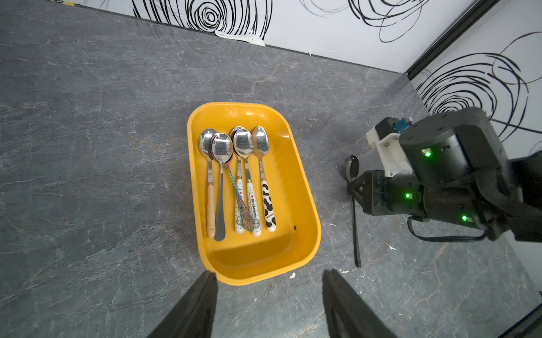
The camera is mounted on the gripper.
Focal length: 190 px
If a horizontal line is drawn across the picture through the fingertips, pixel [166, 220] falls above it.
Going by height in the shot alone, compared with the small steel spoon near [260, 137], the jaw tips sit lower.
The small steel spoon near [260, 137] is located 0.279 meters from the end effector's fingertips.
